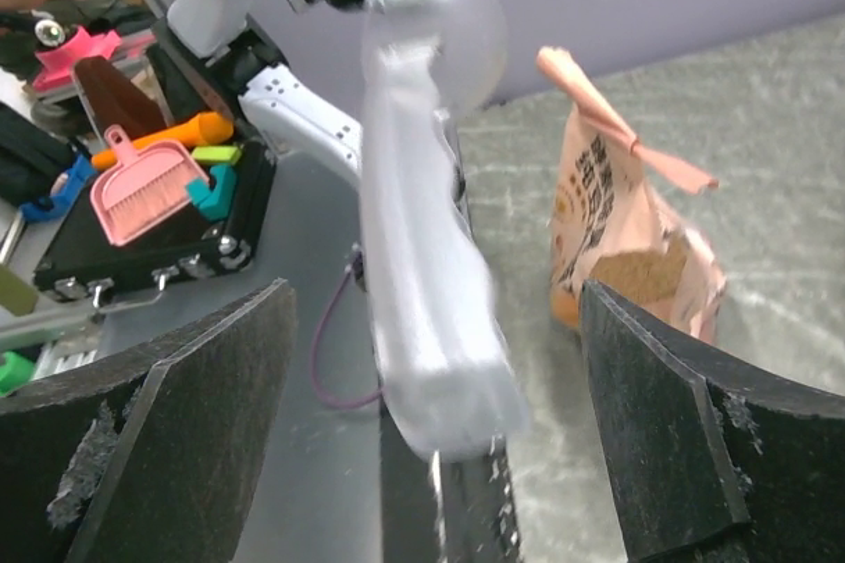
> Which way, and how far, should the hand shift sideways to be centered on the pouch seen at 616,235, in millimetres?
Right 112mm
> Determine if the end effector, advanced 150mm along its pointing direction, would still be short of the translucent plastic scoop seen at 437,31.
No
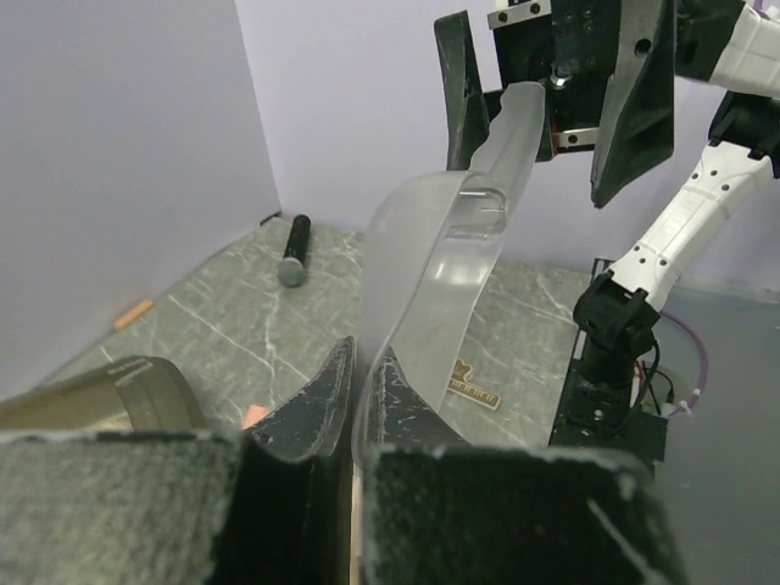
> Which way, and how far, should the hand shift sideways to be centered on the translucent plastic scoop seen at 434,238, in millimetres?
Right 19mm
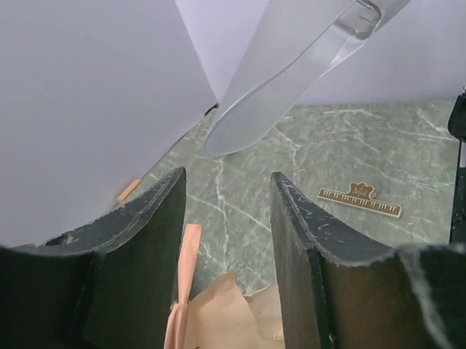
> Which way, and how far, should the hand shift sideways to be centered on the translucent white scoop seen at 319,19, in millimetres?
Right 43mm
